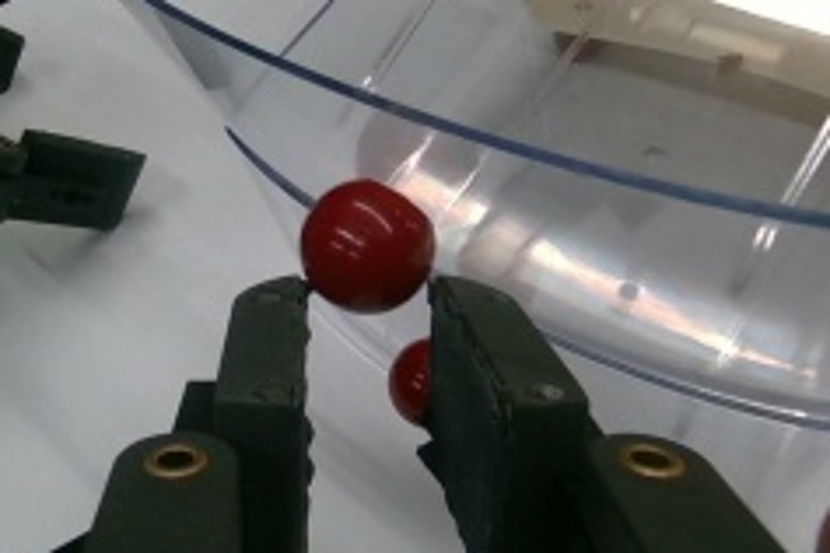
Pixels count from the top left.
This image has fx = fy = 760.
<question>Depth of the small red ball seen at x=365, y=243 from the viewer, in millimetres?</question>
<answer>Estimated at 100 millimetres.</answer>
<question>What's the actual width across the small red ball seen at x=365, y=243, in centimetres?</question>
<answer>1.8 centimetres, roughly.</answer>
